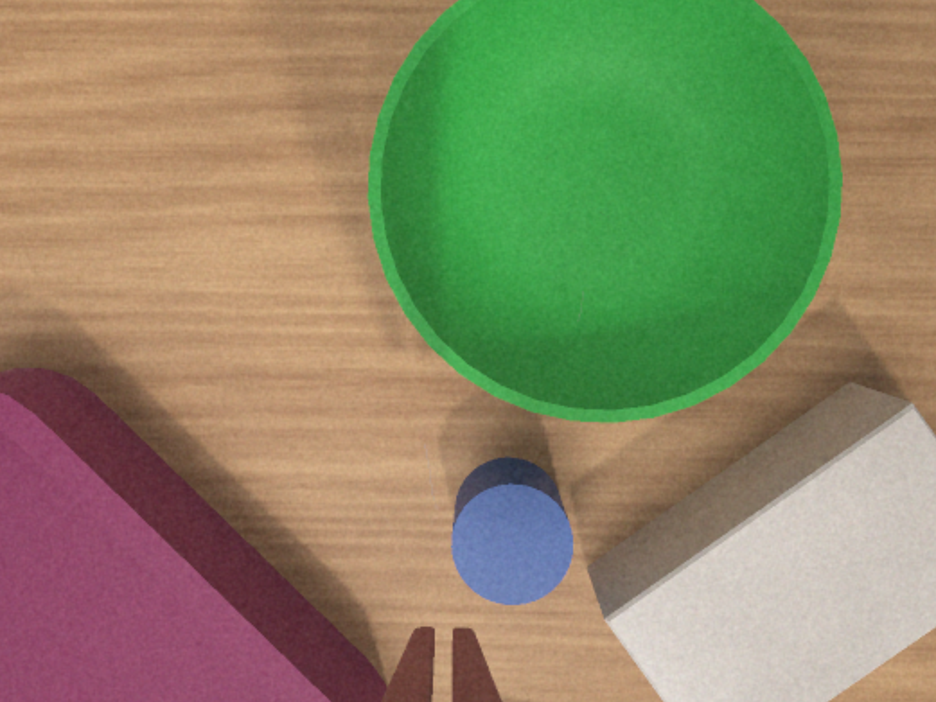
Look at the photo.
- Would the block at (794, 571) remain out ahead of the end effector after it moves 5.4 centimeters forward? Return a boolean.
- false
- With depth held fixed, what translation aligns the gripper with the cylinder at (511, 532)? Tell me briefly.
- 1.6 centimeters to the right and 0.7 centimeters up to line up with the cylinder at (511, 532).
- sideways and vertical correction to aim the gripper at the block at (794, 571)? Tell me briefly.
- 8.1 centimeters to the right and 0.0 centimeters up should do it.
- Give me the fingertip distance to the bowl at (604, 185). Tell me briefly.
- It's 11.4 centimeters.
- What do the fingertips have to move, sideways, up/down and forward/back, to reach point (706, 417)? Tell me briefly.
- Estimate: 7.1 centimeters to the right, 3.1 centimeters up and 5.6 centimeters forward.
